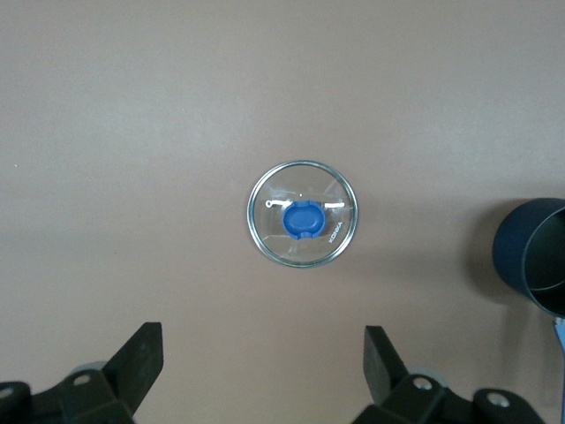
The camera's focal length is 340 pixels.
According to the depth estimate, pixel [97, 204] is 55.3 cm from the camera.
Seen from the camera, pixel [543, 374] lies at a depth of 57.4 cm.
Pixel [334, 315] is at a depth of 57.0 cm.
